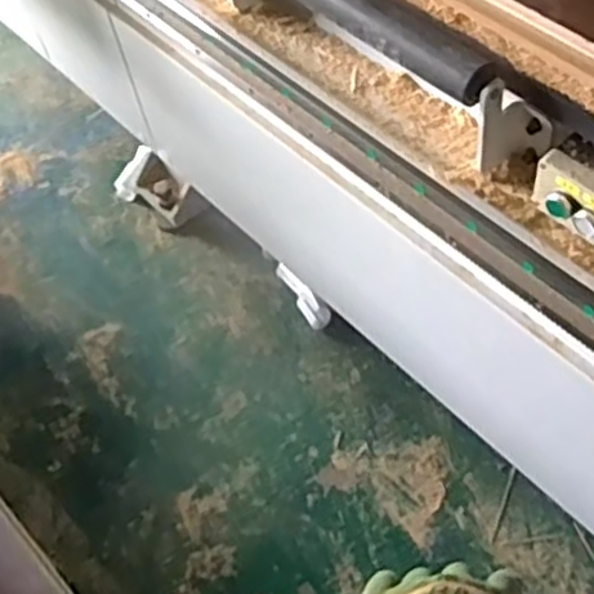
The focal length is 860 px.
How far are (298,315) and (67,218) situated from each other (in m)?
0.618

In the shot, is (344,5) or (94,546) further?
(94,546)

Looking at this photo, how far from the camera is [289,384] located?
1.721 metres

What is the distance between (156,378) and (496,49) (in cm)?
111.3

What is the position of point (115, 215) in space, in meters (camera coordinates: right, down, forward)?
(-0.413, -0.197, 2.041)

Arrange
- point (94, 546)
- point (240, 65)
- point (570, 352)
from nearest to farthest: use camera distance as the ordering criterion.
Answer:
point (570, 352), point (240, 65), point (94, 546)

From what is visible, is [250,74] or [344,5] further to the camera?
[250,74]

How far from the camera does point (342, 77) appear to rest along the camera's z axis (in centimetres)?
105.1

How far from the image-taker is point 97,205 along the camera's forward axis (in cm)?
205.8

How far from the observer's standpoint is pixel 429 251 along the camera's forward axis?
1.148 m

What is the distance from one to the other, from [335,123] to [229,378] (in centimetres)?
80.5

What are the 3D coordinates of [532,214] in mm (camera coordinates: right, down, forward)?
(250, -88, 890)

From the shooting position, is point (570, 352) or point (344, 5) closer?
point (344, 5)

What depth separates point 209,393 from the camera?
1.741 m

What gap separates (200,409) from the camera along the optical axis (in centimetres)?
172.6

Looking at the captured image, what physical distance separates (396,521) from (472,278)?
1.972ft

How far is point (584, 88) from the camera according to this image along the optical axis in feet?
2.630

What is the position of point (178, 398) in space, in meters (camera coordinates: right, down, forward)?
(-0.221, 0.184, 1.745)

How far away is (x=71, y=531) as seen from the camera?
1.640 metres

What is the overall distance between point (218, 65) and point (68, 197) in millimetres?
922

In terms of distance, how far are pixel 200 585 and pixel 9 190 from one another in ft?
3.495

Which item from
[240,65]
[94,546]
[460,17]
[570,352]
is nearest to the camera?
[460,17]

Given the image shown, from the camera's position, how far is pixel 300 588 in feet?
5.002
